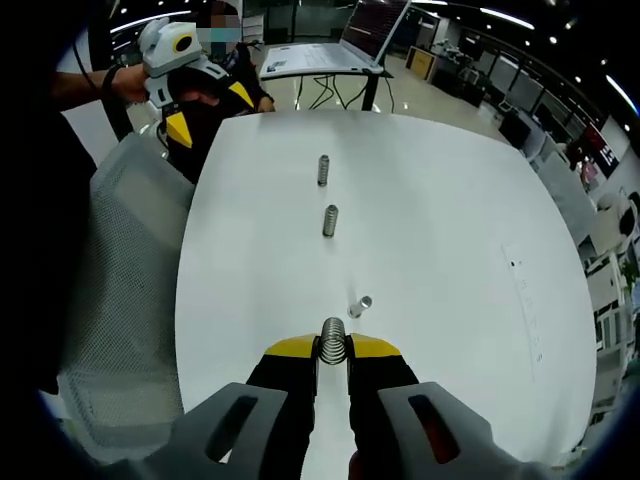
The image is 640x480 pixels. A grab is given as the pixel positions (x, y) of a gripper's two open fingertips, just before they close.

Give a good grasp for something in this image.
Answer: [[311, 171], [334, 173]]

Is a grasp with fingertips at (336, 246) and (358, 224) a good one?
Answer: No

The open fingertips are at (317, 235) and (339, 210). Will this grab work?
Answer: Yes

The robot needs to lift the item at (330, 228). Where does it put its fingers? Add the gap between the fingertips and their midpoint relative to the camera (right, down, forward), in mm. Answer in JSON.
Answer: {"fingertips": [[313, 213], [347, 233]], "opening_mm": 53, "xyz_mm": [2, -27, 271]}

